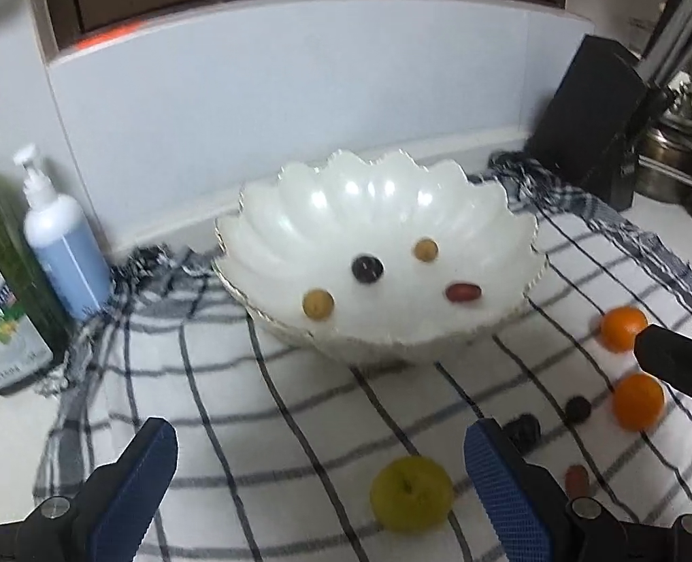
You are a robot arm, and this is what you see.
Looking at pixel <11, 259> and pixel <155, 538>, the camera sits closer to pixel <155, 538>.
In camera coordinates, pixel <101, 514> has a depth of six centimetres.
Between pixel <142, 134> and pixel <367, 79>, the greater distance from the camera belongs to pixel <367, 79>.
The distance between the lens and pixel <155, 550> is twenty centimetres.
Pixel <390, 239> has a depth from the camera of forty-three centimetres.
